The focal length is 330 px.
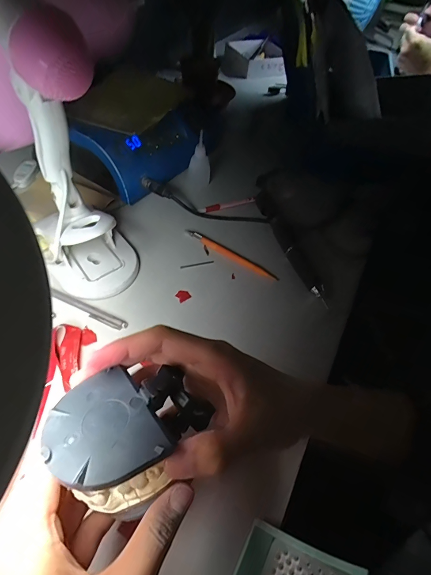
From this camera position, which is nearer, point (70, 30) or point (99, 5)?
point (70, 30)

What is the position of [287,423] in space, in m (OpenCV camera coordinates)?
(0.050, 0.094, 0.229)

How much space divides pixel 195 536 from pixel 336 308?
26.9 cm

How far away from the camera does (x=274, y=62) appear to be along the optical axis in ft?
2.539

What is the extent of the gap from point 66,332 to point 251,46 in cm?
88.8

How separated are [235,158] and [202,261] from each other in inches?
9.51

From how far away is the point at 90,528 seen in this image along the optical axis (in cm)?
20.6

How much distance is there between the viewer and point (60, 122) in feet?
0.955

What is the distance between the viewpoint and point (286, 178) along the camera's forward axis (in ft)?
1.782

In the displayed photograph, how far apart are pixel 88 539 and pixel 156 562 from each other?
60mm

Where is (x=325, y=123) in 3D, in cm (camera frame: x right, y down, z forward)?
(15.9, -23.7, 48.1)

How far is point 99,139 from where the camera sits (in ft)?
1.420

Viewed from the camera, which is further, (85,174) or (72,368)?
(85,174)

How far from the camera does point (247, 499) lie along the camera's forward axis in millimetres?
261

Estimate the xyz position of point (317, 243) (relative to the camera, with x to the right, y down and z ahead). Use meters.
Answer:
(0.141, -0.060, 0.459)

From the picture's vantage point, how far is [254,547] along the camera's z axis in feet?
0.811

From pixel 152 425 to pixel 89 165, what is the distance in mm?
427

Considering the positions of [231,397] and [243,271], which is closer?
[231,397]

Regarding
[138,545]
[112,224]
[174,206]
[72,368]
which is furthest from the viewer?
[174,206]

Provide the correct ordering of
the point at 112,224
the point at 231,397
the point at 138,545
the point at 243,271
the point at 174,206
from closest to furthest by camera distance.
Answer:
the point at 138,545 < the point at 231,397 < the point at 112,224 < the point at 243,271 < the point at 174,206

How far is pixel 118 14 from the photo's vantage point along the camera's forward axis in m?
0.355

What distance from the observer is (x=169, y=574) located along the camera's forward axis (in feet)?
0.767

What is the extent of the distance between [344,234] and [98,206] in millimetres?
358
